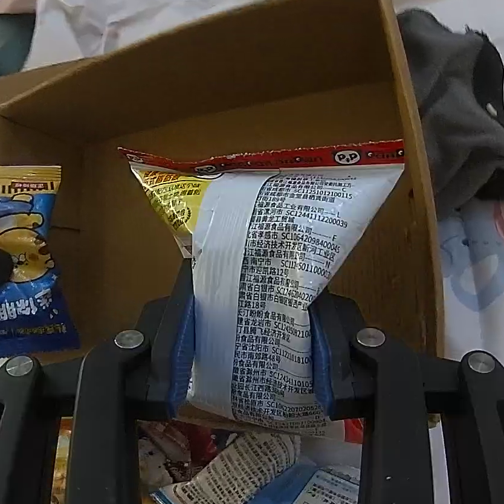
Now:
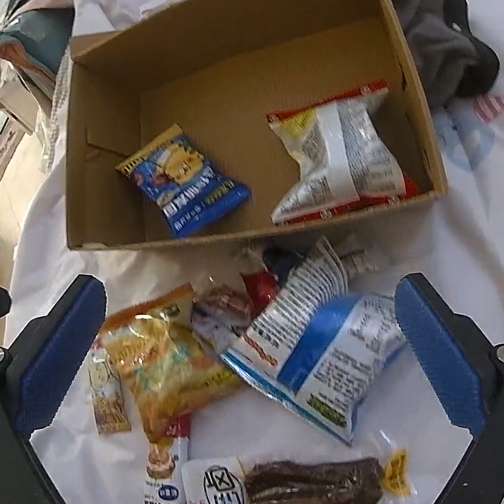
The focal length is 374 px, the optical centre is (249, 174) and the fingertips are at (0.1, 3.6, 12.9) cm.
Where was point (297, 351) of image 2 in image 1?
out of view
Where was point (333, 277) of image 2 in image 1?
[280, 453]
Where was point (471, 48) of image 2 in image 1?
out of view
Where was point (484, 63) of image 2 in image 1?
out of view
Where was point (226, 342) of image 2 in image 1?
[158, 479]
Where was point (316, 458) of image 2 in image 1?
out of view
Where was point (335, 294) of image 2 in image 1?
[280, 471]
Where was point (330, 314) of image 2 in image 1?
out of view
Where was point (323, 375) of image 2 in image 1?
out of view
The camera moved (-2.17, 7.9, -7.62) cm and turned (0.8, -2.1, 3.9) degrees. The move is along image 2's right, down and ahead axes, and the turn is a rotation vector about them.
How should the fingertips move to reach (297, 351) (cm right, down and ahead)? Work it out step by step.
Same point in image 1: out of view, so can't triangulate
Estimated depth ≈ 19.9 cm
Right of the camera ≈ 2.8 cm
Down from the camera ≈ 10.3 cm
From the fingertips = (right, down, depth) − fingertips = (2.8, 10.3, 19.9) − (0.1, 3.6, 12.9) = (2.7, 6.7, 7.0) cm
Between the fingers? no
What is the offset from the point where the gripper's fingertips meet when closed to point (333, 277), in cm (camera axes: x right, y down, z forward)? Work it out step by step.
Same point in image 1: (280, 453)
Lens distortion: too large to triangulate
Estimated depth ≈ 22.7 cm
Right of the camera ≈ 5.4 cm
Down from the camera ≈ 6.6 cm
From the fingertips = (right, down, depth) − fingertips = (5.4, 6.6, 22.7) − (0.1, 3.6, 12.9) = (5.3, 3.0, 9.8) cm
Between the fingers? no
